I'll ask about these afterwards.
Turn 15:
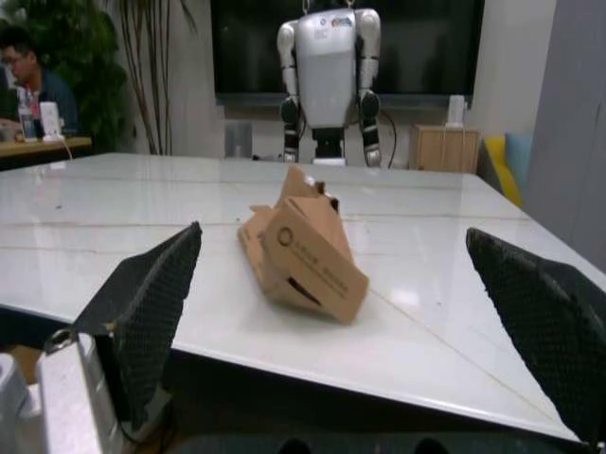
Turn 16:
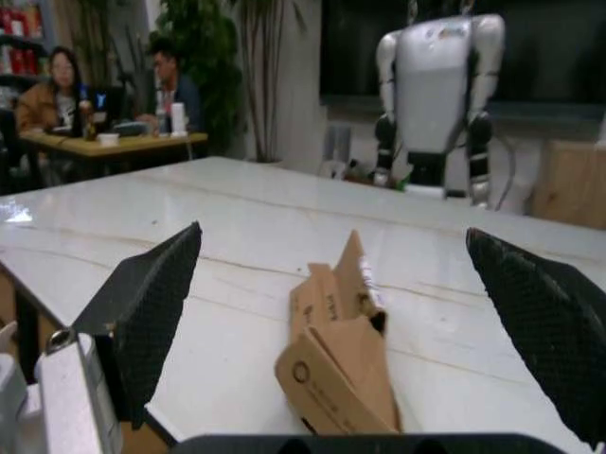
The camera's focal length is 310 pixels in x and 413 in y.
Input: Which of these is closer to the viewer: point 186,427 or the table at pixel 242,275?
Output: point 186,427
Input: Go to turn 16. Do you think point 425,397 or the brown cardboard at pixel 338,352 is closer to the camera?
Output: That would be the brown cardboard at pixel 338,352.
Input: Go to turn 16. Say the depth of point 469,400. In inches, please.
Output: I'd estimate 11.3 inches.
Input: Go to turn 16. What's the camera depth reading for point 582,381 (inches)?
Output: I'd estimate 2.9 inches.
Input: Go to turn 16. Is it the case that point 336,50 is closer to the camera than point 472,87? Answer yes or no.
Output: No.
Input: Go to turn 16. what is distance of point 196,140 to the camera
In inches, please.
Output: 80.8 inches.
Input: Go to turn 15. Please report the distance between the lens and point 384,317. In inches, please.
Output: Its depth is about 11.1 inches.
